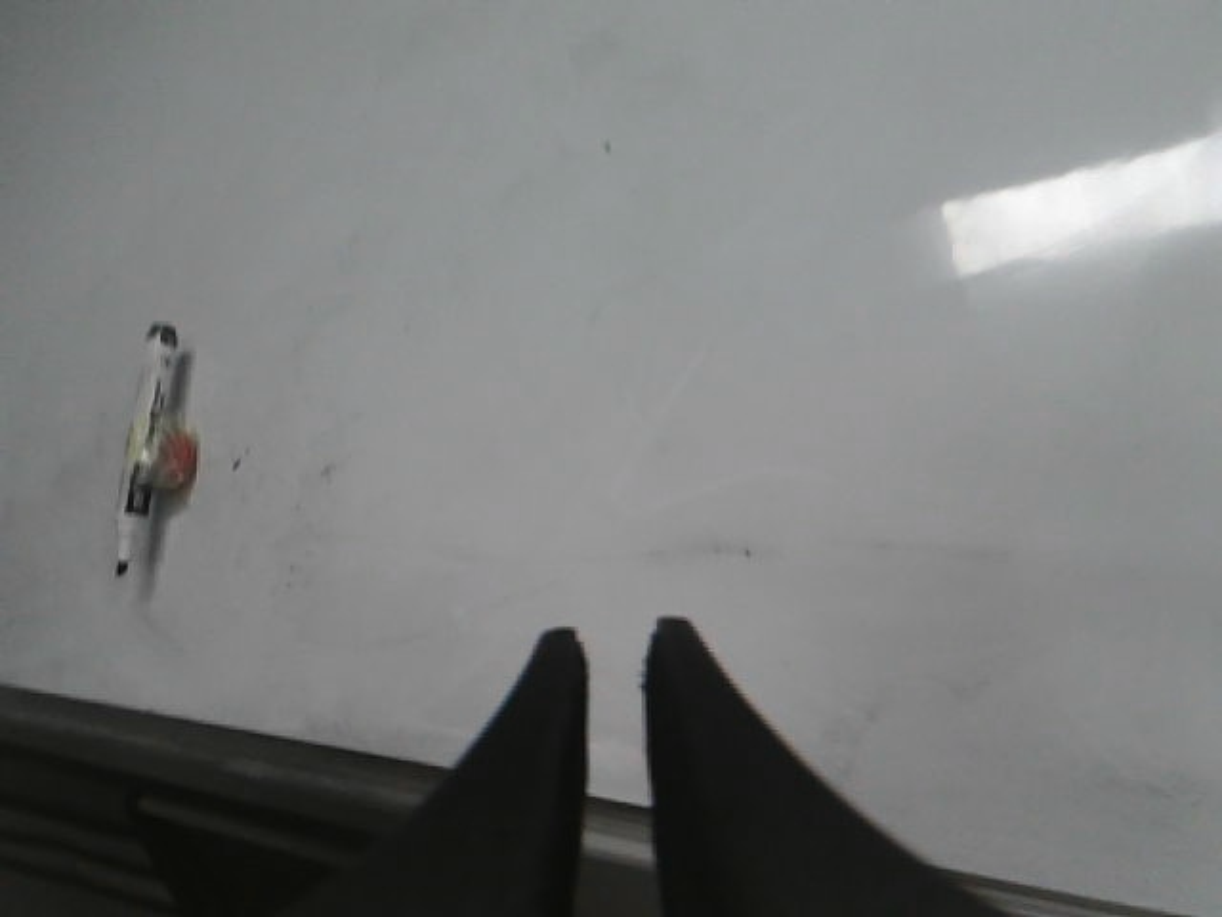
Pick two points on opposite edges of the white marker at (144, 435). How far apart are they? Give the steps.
Actual size ≈ 13.9 cm
Opposite edges: (122, 574), (163, 324)
Apparent size = √((163 − 122)² + (574 − 324)²) = 253 px
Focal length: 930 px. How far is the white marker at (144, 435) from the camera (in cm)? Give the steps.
Distance from the camera = focal length × actual size / apparent size = 930 × 13.9 / 253 = 51.1 cm
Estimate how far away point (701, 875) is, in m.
0.079
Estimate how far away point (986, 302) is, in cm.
30.6
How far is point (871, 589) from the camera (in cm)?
30.0
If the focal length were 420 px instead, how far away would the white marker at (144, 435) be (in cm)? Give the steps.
Distance from the camera = focal length × actual size / apparent size = 420 × 13.9 / 253 = 23.1 cm
